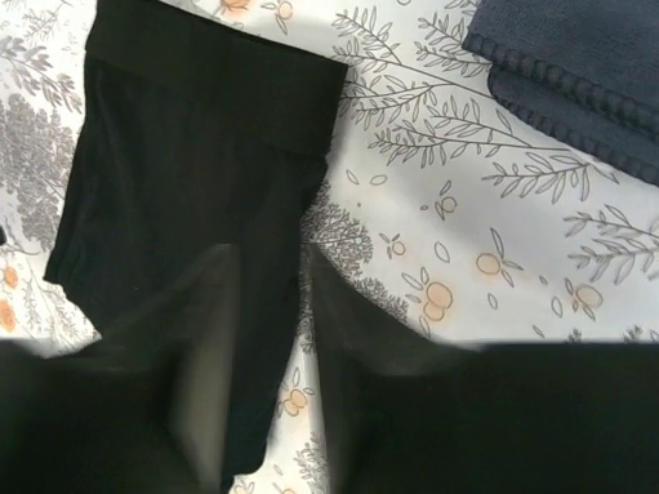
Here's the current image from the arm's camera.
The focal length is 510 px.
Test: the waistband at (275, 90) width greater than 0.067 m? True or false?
false
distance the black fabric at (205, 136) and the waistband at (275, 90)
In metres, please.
approx. 0.051 m
